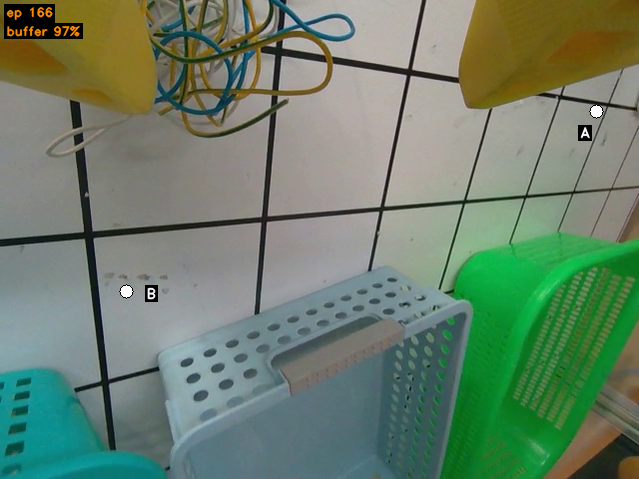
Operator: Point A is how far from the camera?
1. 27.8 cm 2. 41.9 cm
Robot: 2. 41.9 cm
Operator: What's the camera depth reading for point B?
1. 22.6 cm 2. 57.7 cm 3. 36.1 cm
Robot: 1. 22.6 cm
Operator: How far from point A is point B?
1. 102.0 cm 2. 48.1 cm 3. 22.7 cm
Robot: 2. 48.1 cm
